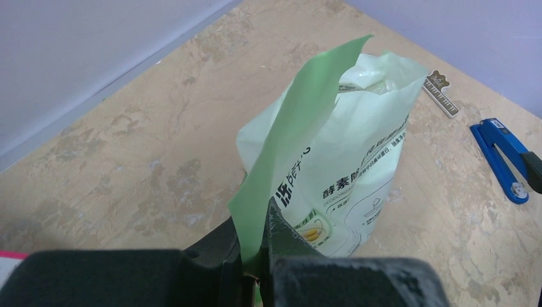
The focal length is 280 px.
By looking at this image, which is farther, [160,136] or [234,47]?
[234,47]

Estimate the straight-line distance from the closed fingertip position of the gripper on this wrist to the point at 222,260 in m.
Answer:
0.085

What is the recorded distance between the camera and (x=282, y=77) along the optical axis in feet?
1.655

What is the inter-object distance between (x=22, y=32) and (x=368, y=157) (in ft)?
1.382

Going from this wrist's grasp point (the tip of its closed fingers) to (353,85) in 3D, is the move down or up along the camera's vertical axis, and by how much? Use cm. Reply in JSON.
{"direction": "up", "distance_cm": 8.0}

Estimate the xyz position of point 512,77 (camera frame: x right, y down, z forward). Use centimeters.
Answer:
(48.0, -16.0, 55.0)

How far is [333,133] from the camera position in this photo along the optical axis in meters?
0.196

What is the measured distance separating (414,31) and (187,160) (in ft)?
1.807

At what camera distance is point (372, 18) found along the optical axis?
61.5 centimetres

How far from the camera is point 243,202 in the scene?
0.303 ft

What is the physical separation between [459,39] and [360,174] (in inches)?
20.18

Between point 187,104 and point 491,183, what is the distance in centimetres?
53.5

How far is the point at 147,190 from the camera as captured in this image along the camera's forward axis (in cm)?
38.3

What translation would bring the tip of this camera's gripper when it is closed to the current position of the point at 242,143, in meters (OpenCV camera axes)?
(-0.014, -0.033, 0.038)

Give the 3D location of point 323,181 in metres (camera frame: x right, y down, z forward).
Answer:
(0.036, 0.019, 0.205)

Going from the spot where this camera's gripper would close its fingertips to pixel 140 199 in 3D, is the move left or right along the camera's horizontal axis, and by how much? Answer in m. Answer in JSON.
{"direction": "left", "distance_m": 0.178}

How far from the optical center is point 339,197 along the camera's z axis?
22.3cm

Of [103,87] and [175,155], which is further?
[103,87]

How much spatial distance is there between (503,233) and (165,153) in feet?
1.775

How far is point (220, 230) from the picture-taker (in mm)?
94

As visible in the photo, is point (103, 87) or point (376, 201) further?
point (103, 87)

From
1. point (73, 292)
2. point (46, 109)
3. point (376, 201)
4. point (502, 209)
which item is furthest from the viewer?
point (502, 209)

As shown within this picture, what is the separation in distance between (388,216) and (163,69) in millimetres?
443

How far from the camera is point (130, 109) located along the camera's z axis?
1.422 ft

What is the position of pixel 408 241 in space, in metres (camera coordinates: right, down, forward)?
(0.198, 0.126, 0.404)

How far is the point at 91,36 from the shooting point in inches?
15.54

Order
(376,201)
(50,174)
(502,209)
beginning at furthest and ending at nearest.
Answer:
(502,209) > (50,174) > (376,201)
